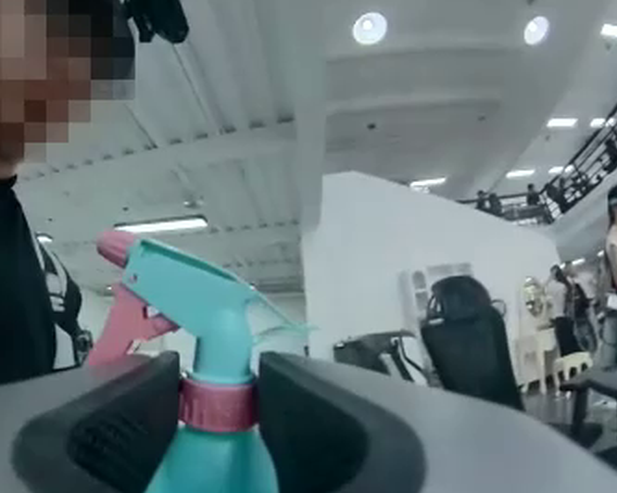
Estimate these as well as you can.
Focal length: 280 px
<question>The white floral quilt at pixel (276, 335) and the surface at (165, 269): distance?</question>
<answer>not in the image</answer>
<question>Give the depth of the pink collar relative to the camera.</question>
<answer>8.7 centimetres</answer>
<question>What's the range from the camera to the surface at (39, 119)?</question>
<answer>16.5 centimetres</answer>
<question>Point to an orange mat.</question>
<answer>can't see any orange mat</answer>
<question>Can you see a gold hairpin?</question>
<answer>no</answer>
